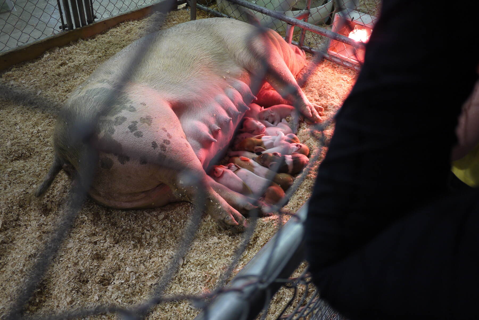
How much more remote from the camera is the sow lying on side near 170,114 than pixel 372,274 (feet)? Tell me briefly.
Roughly 4.5ft.
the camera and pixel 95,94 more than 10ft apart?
no
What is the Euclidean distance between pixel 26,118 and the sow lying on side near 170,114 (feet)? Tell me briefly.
About 3.8ft apart.
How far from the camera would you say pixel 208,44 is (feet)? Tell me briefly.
Close to 9.5ft.
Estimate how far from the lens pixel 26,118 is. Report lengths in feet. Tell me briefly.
10.2ft from the camera.
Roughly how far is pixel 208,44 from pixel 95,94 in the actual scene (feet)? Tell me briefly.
About 2.5ft, straight-line.
